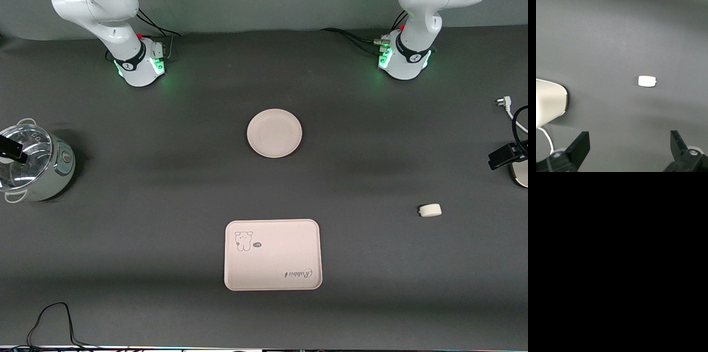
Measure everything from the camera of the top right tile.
Compared with the jaws, is the white appliance at (541, 104) on the left or the right?
A) left
B) right
-> A
Quick one: depth of the white appliance at (541, 104)?
A) 41.8 centimeters
B) 24.4 centimeters
C) 123.2 centimeters
D) 71.8 centimeters
-> A
